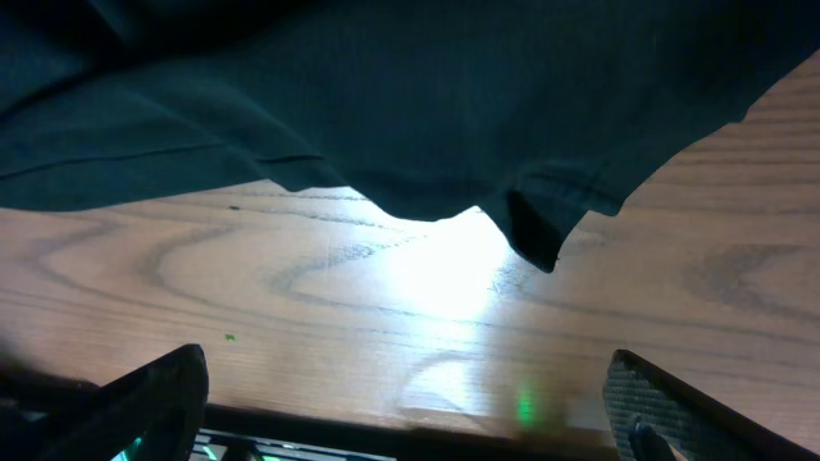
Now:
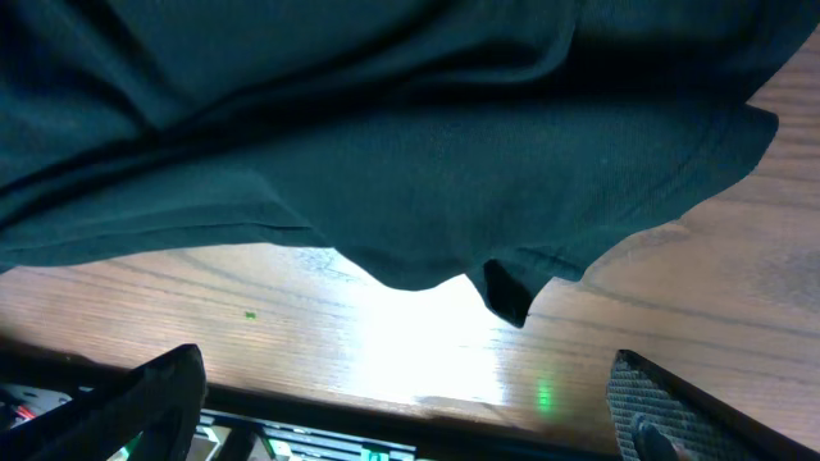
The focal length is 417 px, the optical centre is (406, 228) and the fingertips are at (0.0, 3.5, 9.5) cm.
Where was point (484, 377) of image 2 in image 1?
[460, 386]
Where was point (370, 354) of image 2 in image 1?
[344, 369]
